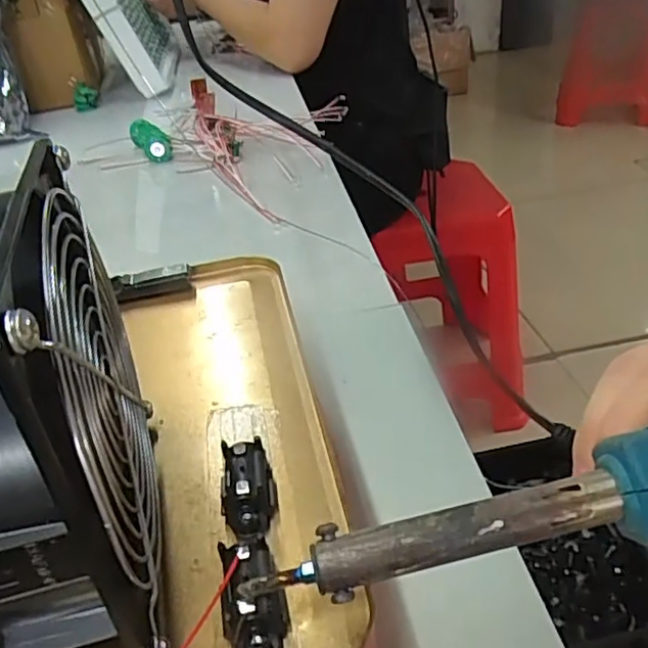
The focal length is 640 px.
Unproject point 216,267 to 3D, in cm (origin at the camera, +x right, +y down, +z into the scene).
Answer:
(-6.1, -3.1, 35.7)

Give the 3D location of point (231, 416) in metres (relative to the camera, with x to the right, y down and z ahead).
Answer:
(-0.038, 0.038, 0.260)

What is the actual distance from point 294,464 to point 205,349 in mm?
89

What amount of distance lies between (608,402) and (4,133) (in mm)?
800

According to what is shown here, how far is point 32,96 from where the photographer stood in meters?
0.908

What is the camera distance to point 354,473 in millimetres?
322

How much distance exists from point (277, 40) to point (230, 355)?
0.825 metres

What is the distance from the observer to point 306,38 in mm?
977

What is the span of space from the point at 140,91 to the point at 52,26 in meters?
0.139

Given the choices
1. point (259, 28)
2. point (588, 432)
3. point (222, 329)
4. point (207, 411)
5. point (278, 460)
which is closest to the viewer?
point (588, 432)

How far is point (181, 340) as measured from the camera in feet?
1.012

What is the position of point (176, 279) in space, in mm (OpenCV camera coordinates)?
(-80, -23, 340)

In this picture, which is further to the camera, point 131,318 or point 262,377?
point 131,318

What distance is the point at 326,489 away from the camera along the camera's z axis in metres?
0.226

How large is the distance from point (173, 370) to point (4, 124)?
65.1 cm

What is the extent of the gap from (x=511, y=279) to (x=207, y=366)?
3.882 ft

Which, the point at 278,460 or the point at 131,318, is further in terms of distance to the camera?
the point at 131,318

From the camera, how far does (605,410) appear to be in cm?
21.6

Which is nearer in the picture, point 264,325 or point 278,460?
point 278,460

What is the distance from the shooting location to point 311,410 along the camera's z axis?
0.257m

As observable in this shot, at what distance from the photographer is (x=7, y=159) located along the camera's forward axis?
0.813 meters

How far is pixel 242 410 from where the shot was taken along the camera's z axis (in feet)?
0.857

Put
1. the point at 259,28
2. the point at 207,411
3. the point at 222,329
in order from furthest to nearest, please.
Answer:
the point at 259,28 → the point at 222,329 → the point at 207,411
